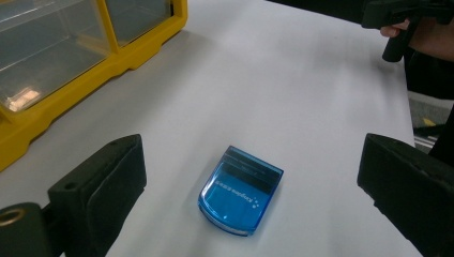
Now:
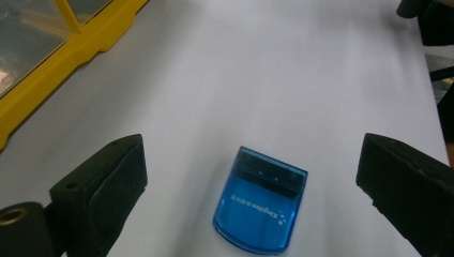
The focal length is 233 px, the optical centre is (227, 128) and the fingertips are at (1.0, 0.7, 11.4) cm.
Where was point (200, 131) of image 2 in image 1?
[199, 134]
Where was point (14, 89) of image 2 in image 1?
[59, 90]
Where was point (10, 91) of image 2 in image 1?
[55, 92]
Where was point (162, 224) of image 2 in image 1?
[157, 201]
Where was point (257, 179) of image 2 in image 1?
[239, 172]
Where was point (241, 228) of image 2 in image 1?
[220, 207]
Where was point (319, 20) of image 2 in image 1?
[315, 59]
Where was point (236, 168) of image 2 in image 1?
[223, 161]
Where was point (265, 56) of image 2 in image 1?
[263, 83]
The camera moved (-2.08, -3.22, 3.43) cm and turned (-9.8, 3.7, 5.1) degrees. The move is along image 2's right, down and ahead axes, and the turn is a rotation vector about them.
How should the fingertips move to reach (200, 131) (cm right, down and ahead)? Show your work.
In image 1: (199, 134)
Lens distortion: small
With the camera's turn undone = (199, 134) rotated by (9.8, -3.7, -5.1) degrees = (182, 97)
Parallax in y = 97 − 131 = -34 px
Pixels from centre = 97 − 128 = -31 px
Depth = (focal length × move down − pixels from centre × move ahead) ÷ parallax = (233 × (-3.22) − (-31) × 3.43) ÷ (-34) = (-750.26 − (-106.33)) ÷ (-34) = -643.93 ÷ (-34) = 18.9 cm
Right of the camera = (x − centre x) × depth ÷ focal length = (200 − 227) × 18.9 ÷ 233 = -2.2 cm
Down from the camera = (y − centre y) × depth ÷ focal length = (131 − 128) × 18.9 ÷ 233 = 0.2 cm
Offset = (right, down, depth) − fingertips = (-2.2, 0.2, 18.9) − (1.0, 0.7, 11.4) = (-3.2, -0.5, 7.5) cm
Is that point where the fingertips would close? no
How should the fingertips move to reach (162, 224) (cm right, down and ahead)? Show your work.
In image 1: (157, 201)
Lens distortion: small
With the camera's turn undone = (157, 201) rotated by (9.8, -3.7, -5.1) degrees = (148, 167)
Parallax in y = 167 − 224 = -57 px
Pixels from centre = 167 − 128 = 39 px
Depth = (focal length × move down − pixels from centre × move ahead) ÷ parallax = (233 × (-3.22) − 39 × 3.43) ÷ (-57) = (-750.26 − 133.77) ÷ (-57) = -884.03 ÷ (-57) = 15.5 cm
Right of the camera = (x − centre x) × depth ÷ focal length = (162 − 227) × 15.5 ÷ 233 = -4.3 cm
Down from the camera = (y − centre y) × depth ÷ focal length = (224 − 128) × 15.5 ÷ 233 = 6.4 cm
Offset = (right, down, depth) − fingertips = (-4.3, 6.4, 15.5) − (1.0, 0.7, 11.4) = (-5.3, 5.7, 4.1) cm
Is that point where the fingertips would close? no
